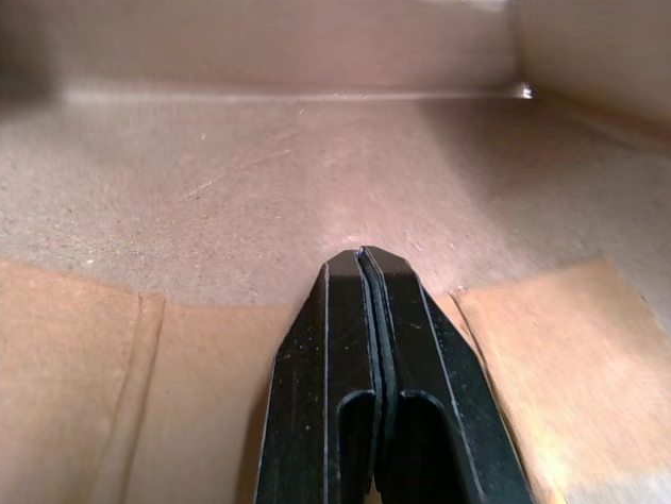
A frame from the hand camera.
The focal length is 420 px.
Measured from the camera, is the spot at pixel (515, 276) farther than the spot at pixel (245, 366)? Reply YES or NO.
Answer:
YES
Does the gap between the lens and the spot at pixel (283, 256) exceed 5.4 cm? Reply YES or NO.
Answer:
YES
Which one is more distant from the lens: the spot at pixel (568, 477) or the spot at pixel (475, 308)?
Answer:
spot at pixel (475, 308)
Give me the depth of the spot at pixel (536, 391). Use centimetres. Digits only.
Answer:
8.0
Calculate the distance from the spot at pixel (667, 304) to the spot at pixel (245, 366). Use centimetres. Digits only.
Answer:
9.5
Give the depth of the spot at pixel (667, 304) relative to the camera. Use centimetres. Digits only.
Answer:
9.6
